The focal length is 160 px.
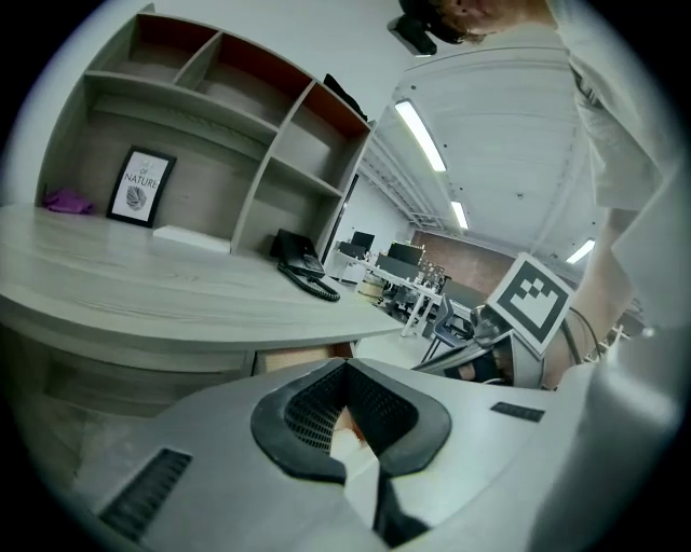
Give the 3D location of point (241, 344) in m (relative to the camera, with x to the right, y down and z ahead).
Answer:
(-0.092, 0.063, 0.128)

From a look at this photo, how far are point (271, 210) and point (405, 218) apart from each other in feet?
17.83

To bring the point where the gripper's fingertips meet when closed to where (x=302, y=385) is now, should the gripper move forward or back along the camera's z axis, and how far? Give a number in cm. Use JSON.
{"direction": "back", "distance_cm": 3.8}

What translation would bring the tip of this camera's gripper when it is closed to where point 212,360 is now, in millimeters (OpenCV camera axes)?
(-166, 50, 43)

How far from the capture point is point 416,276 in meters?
2.30

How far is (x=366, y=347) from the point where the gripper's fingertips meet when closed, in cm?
174.0

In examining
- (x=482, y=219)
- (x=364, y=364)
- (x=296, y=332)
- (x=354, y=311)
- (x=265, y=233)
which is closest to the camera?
(x=364, y=364)

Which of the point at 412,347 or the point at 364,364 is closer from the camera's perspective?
the point at 364,364

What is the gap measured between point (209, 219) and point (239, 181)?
146mm

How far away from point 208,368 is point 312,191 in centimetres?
58.6

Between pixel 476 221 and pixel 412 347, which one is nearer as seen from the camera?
pixel 412 347

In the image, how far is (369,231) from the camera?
14.611 ft

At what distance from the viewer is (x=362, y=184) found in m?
3.75

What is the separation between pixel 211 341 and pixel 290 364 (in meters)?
0.19

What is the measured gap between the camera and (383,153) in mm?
2459

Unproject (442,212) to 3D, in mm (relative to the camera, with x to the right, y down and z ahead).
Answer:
(2740, -1741, 3914)

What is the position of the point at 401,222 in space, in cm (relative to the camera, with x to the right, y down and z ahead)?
(192.1, -175.7, 503.3)

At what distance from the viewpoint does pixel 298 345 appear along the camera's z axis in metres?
0.17

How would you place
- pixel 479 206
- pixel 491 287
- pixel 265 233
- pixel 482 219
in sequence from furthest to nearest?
pixel 491 287, pixel 482 219, pixel 479 206, pixel 265 233

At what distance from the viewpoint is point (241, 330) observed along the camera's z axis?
14.2cm

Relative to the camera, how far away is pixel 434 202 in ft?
11.70

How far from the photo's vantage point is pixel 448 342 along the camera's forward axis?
1377 mm

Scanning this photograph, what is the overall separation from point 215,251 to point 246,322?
29.6 cm

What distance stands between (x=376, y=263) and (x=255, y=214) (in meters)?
2.59

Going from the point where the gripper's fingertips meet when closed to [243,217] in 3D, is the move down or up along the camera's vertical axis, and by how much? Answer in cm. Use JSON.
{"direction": "up", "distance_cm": 20.0}

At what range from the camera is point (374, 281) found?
303.9 cm

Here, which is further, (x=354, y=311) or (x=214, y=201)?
(x=214, y=201)
